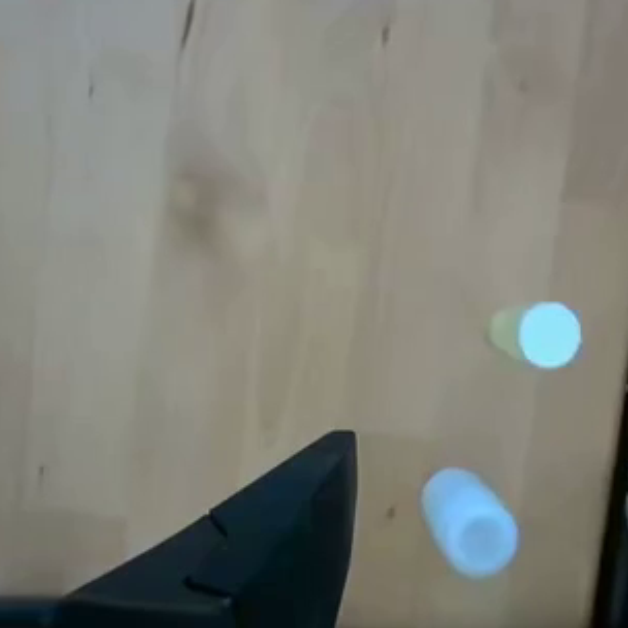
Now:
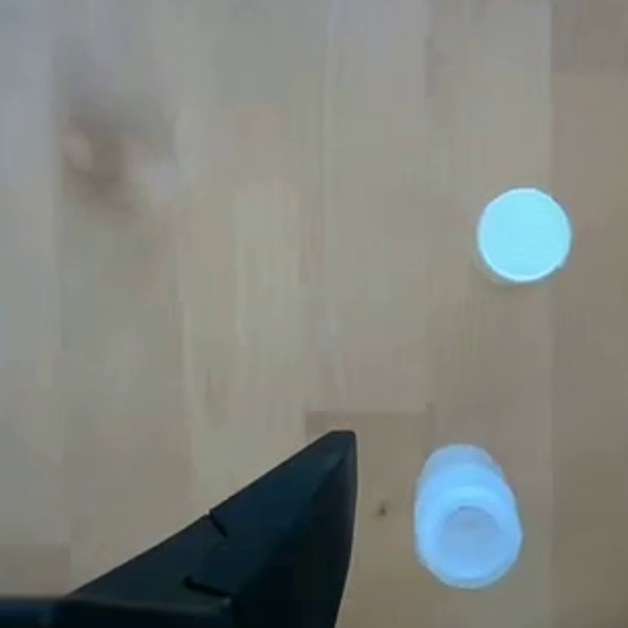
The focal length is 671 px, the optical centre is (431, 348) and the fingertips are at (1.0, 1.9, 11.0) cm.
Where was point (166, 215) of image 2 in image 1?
[250, 261]
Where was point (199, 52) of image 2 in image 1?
[296, 135]
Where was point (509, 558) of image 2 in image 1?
[506, 559]
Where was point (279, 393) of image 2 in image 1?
[323, 415]
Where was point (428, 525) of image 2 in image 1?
[453, 533]
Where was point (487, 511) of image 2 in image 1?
[497, 525]
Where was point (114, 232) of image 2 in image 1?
[204, 268]
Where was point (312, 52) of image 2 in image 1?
[386, 153]
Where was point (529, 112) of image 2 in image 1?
[541, 229]
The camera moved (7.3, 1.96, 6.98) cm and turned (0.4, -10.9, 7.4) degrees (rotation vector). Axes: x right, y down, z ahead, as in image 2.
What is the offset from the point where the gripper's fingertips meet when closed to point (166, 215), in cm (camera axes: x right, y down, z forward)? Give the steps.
In image 1: (250, 261)
Lens distortion: small
With the camera's turn undone = (250, 261) rotated by (-0.4, 10.9, -7.4) degrees = (373, 284)
Disparity in x = 373 - 166 = 207 px
Pixels from centre = 373 - 431 = -58 px
Depth = (focal length * move right - pixels from centre * move ahead) / disparity = (671 * 7.3 - (-58) * 6.98) / 207 = (4898.3 - (-404.84)) / 207 = 5303.14 / 207 = 25.6 cm
Right of the camera = (x - centre x) * depth / focal length = (166 - 431) * 25.6 / 671 = -10.1 cm
Down from the camera = (y - centre y) * depth / focal length = (215 - 348) * 25.6 / 671 = -5.1 cm
From the fingertips = (right, down, depth) - fingertips = (-10.1, -5.1, 25.6) - (1.0, 1.9, 11.0) = (-11.1, -7.0, 14.6) cm
Between the fingers? no
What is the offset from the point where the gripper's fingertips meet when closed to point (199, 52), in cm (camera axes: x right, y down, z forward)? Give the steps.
In image 1: (296, 135)
Lens distortion: small
With the camera's turn undone = (296, 135) rotated by (-0.4, 10.9, -7.4) degrees = (400, 156)
Disparity in x = 400 - 199 = 201 px
Pixels from centre = 400 - 431 = -31 px
Depth = (focal length * move right - pixels from centre * move ahead) / disparity = (671 * 7.3 - (-31) * 6.98) / 201 = (4898.3 - (-216.38)) / 201 = 5114.68 / 201 = 25.4 cm
Right of the camera: about -8.9 cm
Down from the camera: about -11.4 cm
From the fingertips = (right, down, depth) - fingertips = (-8.9, -11.4, 25.4) - (1.0, 1.9, 11.0) = (-9.9, -13.3, 14.4) cm
Between the fingers? no
